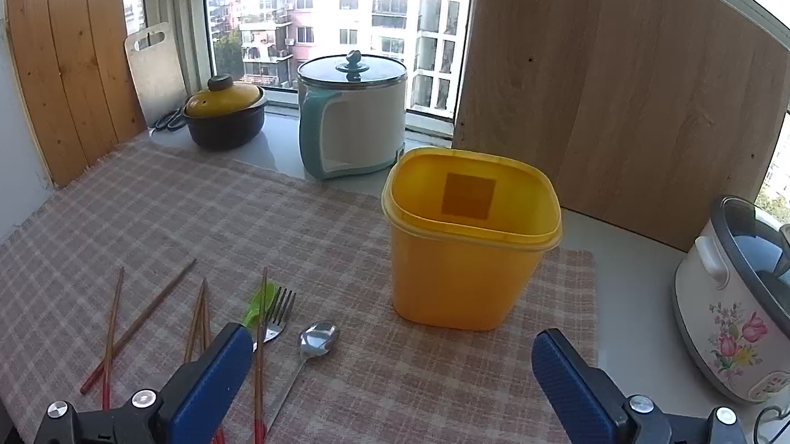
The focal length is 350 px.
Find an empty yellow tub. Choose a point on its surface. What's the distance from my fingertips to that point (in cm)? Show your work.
Where the fingertips would meet: pixel (392, 322), depth ≈ 12.9 cm
Empty yellow tub: pixel (470, 245), depth ≈ 24.8 cm
Ahead = object depth − fingertip depth = 24.8 − 12.9 = 11.9 cm
Right of the fingertips ≈ 5.7 cm
Down from the fingertips ≈ -2.3 cm
Distance = √(ahead² + right² + down²) = √(11.9² + 5.7² + (-2.3)²) = 13.4 cm
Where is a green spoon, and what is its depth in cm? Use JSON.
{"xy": [256, 302], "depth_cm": 34.7}
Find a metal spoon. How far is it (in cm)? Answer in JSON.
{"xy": [318, 340], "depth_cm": 32.0}
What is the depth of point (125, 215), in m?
0.438
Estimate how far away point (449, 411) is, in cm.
27.4
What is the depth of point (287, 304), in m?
0.348
